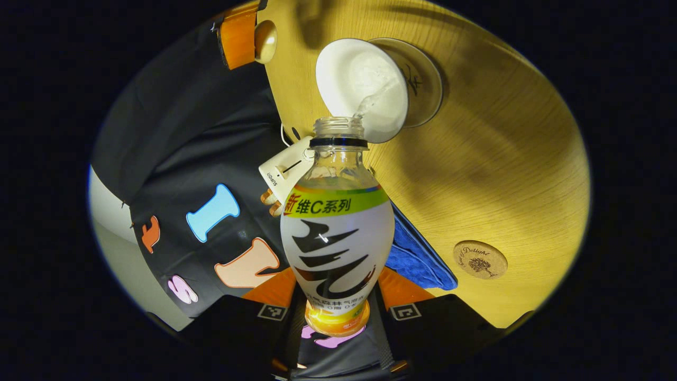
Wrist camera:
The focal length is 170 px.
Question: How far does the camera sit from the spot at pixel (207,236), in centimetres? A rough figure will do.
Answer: 58 centimetres

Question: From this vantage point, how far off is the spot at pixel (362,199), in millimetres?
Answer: 81 millimetres

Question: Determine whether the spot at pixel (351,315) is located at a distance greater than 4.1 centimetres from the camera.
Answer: yep

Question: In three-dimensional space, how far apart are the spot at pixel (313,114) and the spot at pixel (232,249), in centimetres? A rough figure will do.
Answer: 67 centimetres

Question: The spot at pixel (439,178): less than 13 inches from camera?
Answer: yep

